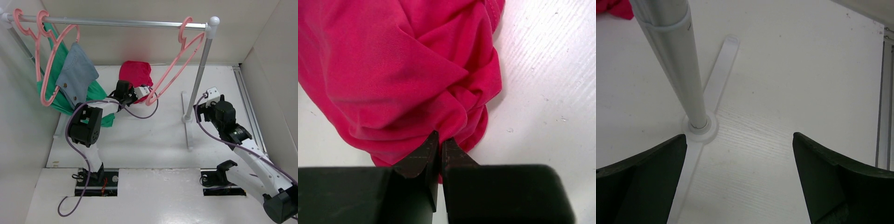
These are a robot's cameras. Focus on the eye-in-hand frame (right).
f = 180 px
**Question:** what sideways move puts the gripper in line with the post seen at (675, 60)?
**Answer:** left by 3.1 centimetres

